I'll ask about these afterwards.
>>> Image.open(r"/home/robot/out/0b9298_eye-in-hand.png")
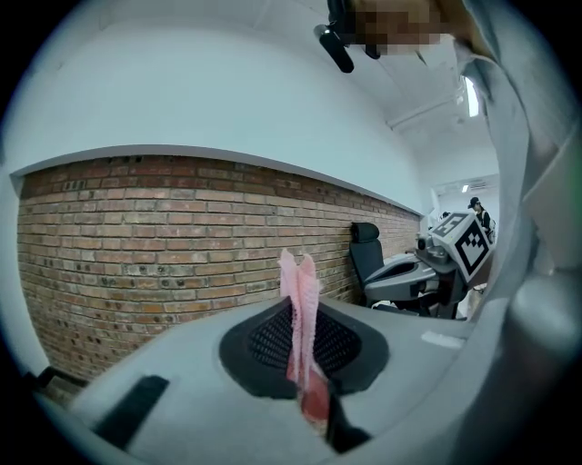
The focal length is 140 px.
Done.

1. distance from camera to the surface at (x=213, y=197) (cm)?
60.8 centimetres
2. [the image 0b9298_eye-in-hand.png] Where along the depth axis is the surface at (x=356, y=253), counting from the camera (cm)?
89.9 centimetres
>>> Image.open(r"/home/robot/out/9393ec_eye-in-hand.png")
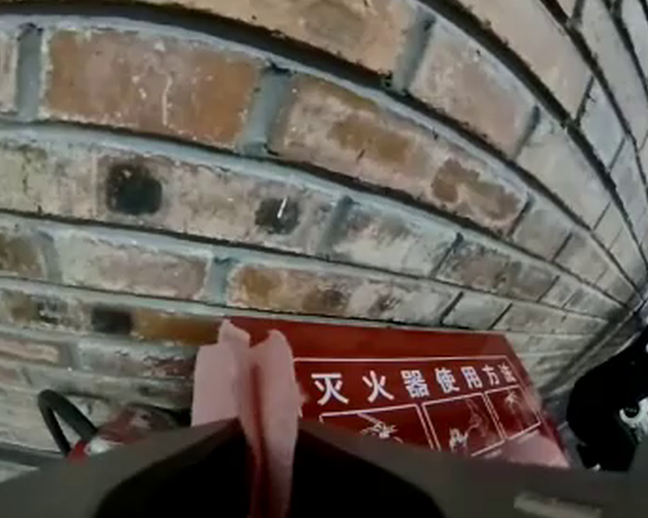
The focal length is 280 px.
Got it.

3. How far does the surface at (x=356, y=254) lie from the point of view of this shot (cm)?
21.7 centimetres
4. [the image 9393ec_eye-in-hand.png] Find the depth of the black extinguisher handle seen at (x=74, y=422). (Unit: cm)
14.3 centimetres
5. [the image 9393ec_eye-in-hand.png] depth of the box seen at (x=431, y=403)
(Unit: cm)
20.5 centimetres
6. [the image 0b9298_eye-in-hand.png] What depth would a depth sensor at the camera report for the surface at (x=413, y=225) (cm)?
212.5 centimetres
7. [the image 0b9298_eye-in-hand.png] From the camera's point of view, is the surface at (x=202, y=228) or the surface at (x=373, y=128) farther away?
the surface at (x=373, y=128)
